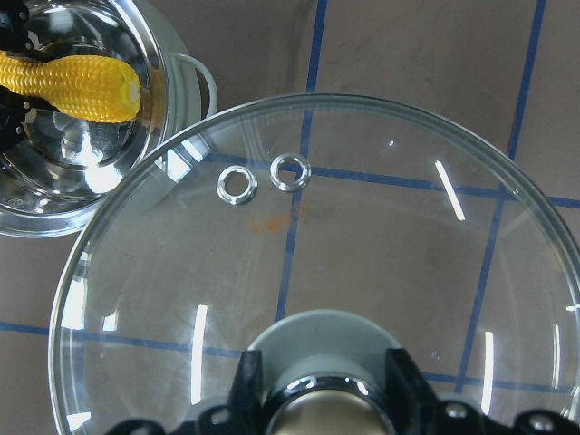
The spot at pixel (336,352) has a depth from the camera of 147 millimetres.
Between the spot at pixel (159,59) and the spot at pixel (198,25), the one closer to the camera is the spot at pixel (159,59).
From the camera's viewpoint, the farther of the spot at pixel (125,115) and the spot at pixel (209,335) is the spot at pixel (125,115).
